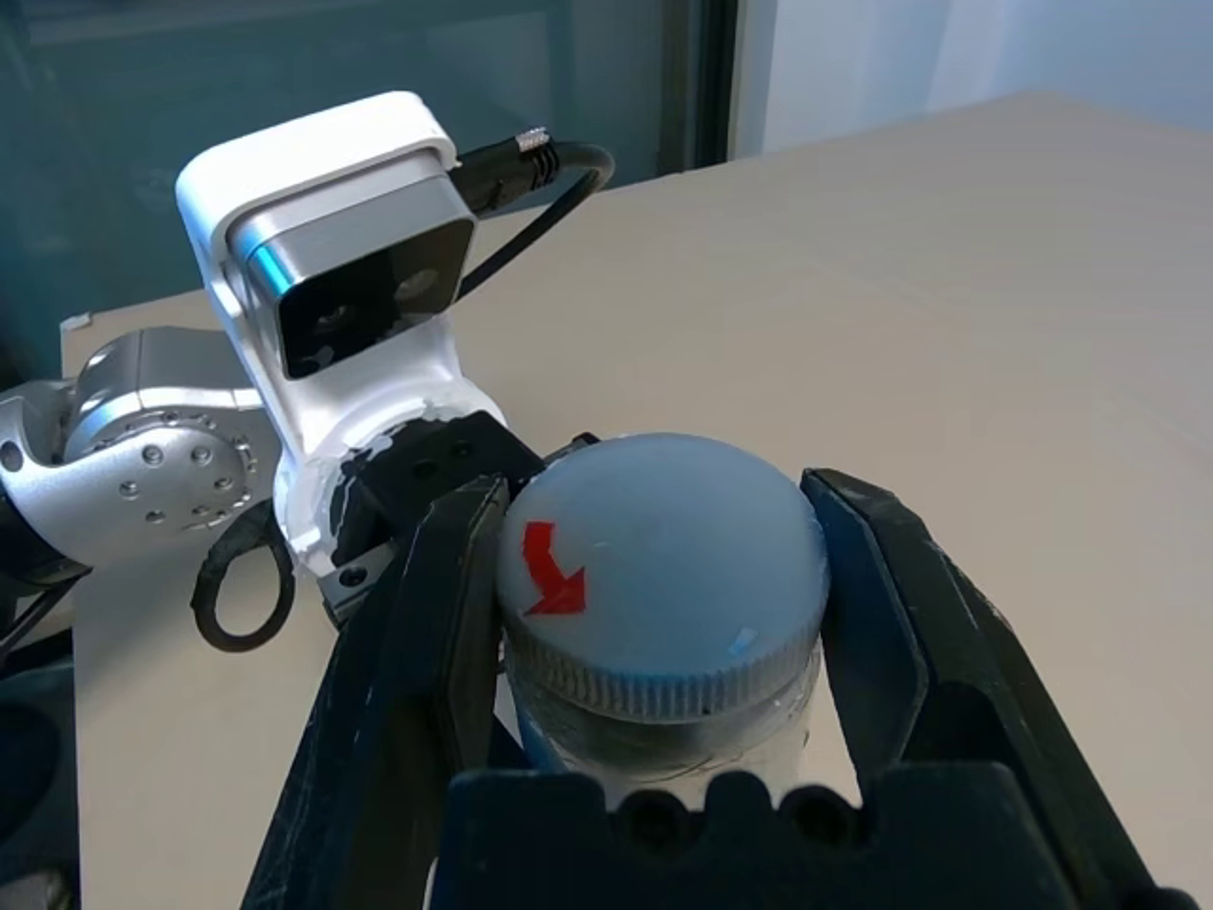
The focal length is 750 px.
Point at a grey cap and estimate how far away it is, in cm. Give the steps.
Pixel: (664, 569)
Opposite edges: (497, 578), (827, 578)
Size in pixels = 827 - 497 = 330 px
Actual size ~ 4.8 cm
Distance = focal length * actual size / size in pixels = 750 * 4.8 / 330 = 10.9 cm
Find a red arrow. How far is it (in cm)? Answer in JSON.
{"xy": [561, 596], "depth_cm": 10.8}
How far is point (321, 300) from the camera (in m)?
0.151
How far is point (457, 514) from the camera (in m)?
0.107
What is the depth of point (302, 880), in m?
0.061
